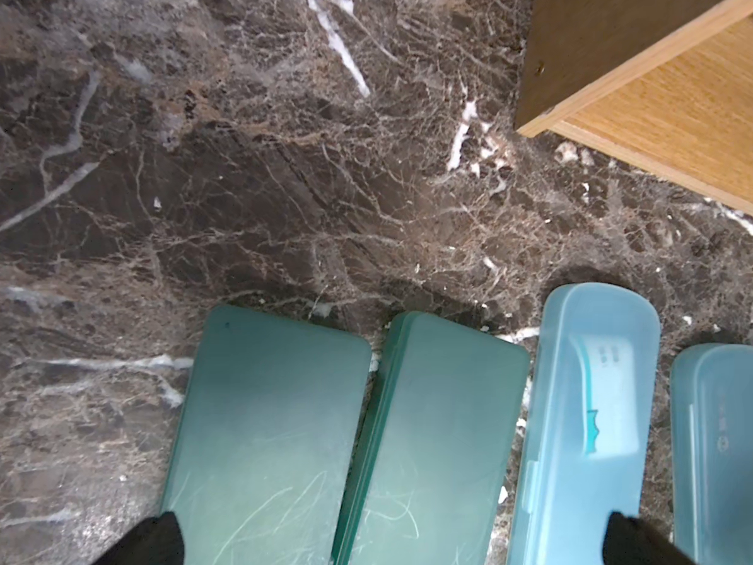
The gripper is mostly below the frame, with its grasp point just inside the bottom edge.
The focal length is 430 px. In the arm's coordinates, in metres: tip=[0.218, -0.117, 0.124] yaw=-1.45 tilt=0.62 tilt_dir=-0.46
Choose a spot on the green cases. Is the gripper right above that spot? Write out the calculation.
Green cases: at (264, 473)
Where the gripper would land: (325, 436)
Offset right in the image ≈ -0.025 m
Offset up in the image ≈ -0.011 m
Image right, in the arm's axes = (cos(yaw), sin(yaw)) = (cos(-1.45), sin(-1.45)) = (0.121, -0.993)
Image up, in the arm's axes = (-sin(yaw), cos(yaw)) = (0.993, 0.121)
Move = offset right × image right + offset up × image up = -0.025 × (0.121, -0.993) + (-0.011) × (0.993, 0.121) = (-0.014, 0.023) m
Target = tip + move = (0.218, -0.117) + (-0.014, 0.023) = (0.204, -0.094) m
Length of the move = √((-0.014)² + 0.023²) = 0.027 m
Lined up (within 0.02 m)? 0.027 ≥ 0.02, so no
